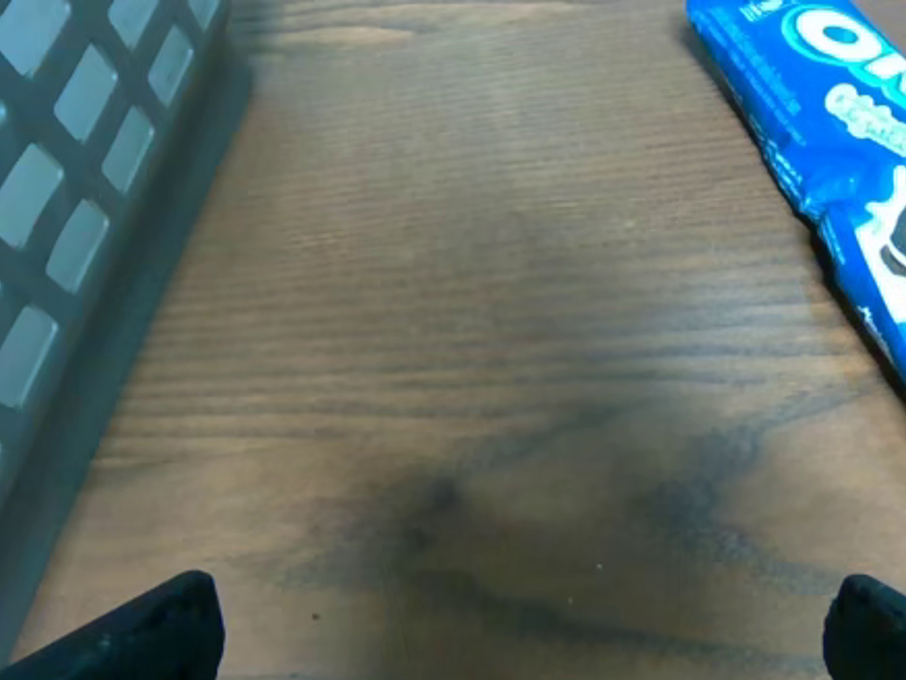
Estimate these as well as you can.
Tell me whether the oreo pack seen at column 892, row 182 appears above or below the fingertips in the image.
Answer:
Above
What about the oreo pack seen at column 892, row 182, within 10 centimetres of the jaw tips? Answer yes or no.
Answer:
No
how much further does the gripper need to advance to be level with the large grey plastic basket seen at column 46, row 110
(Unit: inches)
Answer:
Approximately 4.3 inches
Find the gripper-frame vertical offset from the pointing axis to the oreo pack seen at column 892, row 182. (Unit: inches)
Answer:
1.4 inches up
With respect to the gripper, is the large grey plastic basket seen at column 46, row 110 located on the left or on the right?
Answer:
Left
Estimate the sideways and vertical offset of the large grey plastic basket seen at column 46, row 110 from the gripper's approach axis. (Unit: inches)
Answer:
4.7 inches left and 2.3 inches up
